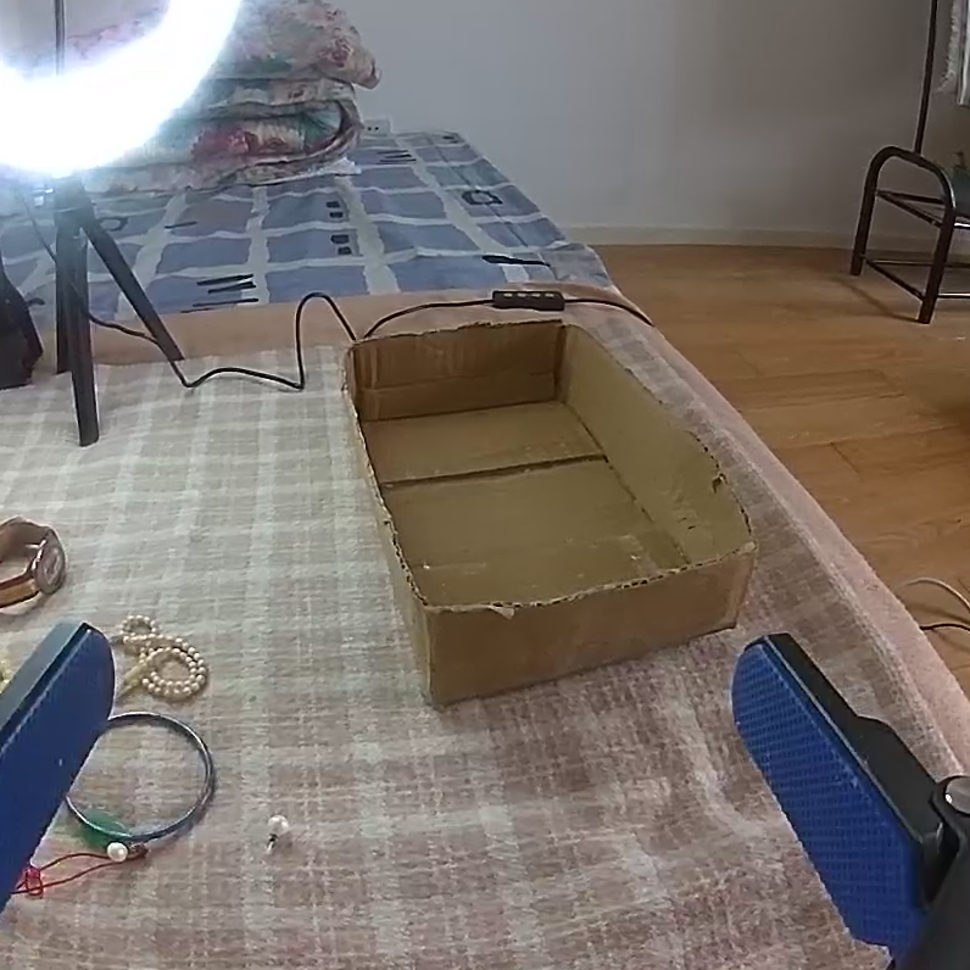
Set the gripper width for the cardboard box seen at column 563, row 528: how wide is it? 18.7 cm.
Roughly how far is the brown leather watch seen at column 21, row 555 from the cardboard box seen at column 563, row 528 in the actual scene? 32.8 cm.
